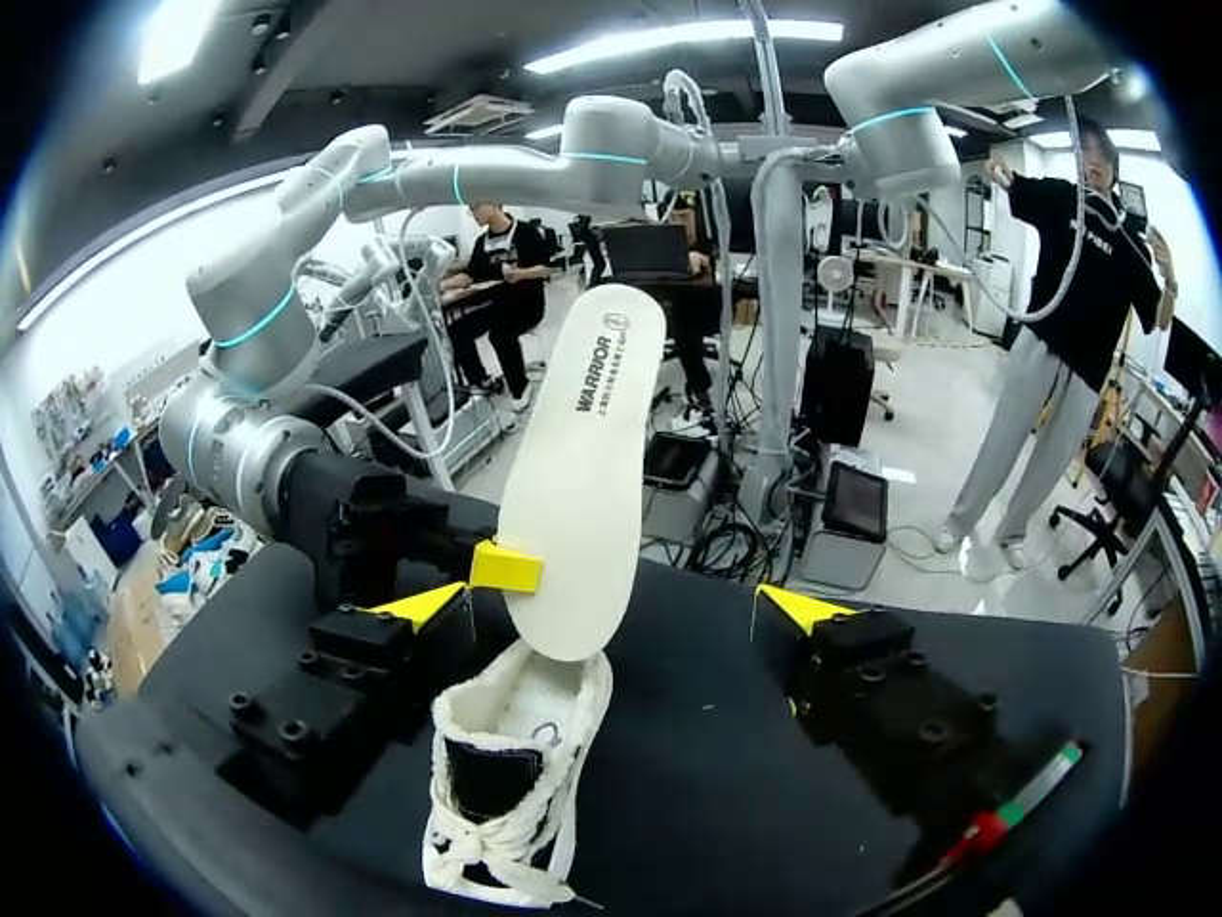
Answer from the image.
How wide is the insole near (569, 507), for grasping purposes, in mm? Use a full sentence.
To fit around the insole near (569, 507), the fingers should spread 76 mm.
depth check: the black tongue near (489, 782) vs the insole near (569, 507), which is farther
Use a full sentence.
Between the black tongue near (489, 782) and the insole near (569, 507), the object deeper in the scene is the insole.
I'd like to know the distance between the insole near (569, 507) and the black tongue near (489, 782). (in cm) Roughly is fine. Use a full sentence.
Measured point to point, the insole near (569, 507) and the black tongue near (489, 782) are 17 cm apart.
